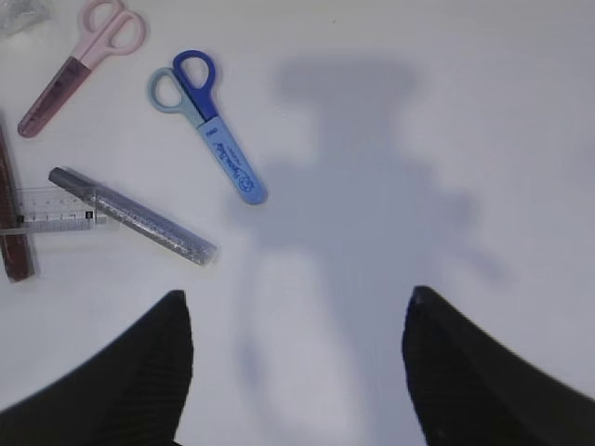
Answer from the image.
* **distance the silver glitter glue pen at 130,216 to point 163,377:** 9 inches
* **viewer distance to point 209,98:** 13 inches
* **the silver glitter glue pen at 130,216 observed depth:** 12 inches
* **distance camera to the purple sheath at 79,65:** 13 inches
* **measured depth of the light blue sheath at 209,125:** 13 inches
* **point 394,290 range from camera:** 12 inches
